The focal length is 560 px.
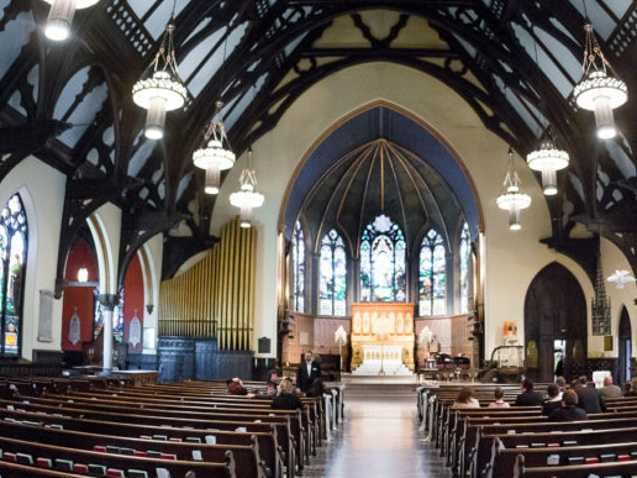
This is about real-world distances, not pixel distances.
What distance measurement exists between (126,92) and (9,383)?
8.21 m

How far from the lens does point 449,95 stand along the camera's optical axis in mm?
22421

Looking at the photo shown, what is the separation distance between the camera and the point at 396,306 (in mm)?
26436

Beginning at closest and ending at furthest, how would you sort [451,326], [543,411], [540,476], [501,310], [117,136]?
[540,476]
[543,411]
[117,136]
[501,310]
[451,326]

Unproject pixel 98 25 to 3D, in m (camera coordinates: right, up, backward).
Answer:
(-4.87, 4.73, -13.66)

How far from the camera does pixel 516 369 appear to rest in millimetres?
19893

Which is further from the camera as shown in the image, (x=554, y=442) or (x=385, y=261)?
(x=385, y=261)

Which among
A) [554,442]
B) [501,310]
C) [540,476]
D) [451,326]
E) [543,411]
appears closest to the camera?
[540,476]

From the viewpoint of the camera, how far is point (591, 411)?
6.75 meters

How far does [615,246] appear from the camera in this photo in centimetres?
1943

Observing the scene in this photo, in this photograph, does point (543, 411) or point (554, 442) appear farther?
point (543, 411)

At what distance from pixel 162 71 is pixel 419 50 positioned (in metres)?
12.8

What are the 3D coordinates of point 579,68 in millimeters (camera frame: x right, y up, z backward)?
(7529, 4819, -15814)

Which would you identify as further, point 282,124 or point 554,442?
point 282,124

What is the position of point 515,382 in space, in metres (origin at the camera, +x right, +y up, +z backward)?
(7.30, -5.30, -19.48)

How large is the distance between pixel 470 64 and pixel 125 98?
12173 mm

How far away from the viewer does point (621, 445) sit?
4.00m

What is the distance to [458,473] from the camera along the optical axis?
20.4ft

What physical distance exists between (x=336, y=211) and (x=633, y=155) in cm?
1633

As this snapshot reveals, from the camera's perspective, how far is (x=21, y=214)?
1586 cm

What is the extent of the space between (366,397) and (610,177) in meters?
10.8

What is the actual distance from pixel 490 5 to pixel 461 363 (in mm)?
13333

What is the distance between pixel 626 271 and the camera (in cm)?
1819
